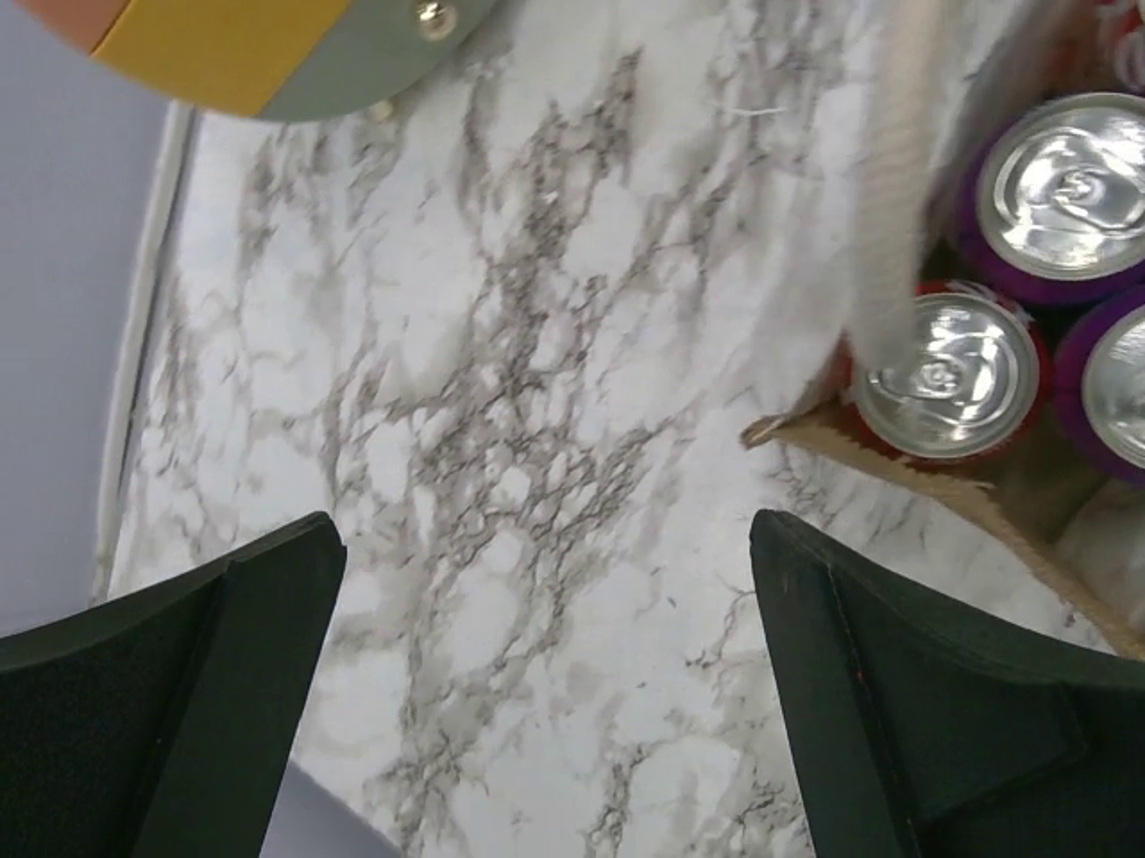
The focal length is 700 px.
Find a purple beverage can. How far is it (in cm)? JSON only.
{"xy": [1051, 204], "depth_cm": 21.0}
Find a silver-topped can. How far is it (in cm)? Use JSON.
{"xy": [972, 385], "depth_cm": 22.1}
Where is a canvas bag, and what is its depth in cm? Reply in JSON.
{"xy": [1060, 49], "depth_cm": 22.1}
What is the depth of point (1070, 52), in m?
0.222
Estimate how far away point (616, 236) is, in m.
0.390
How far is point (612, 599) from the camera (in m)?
0.412
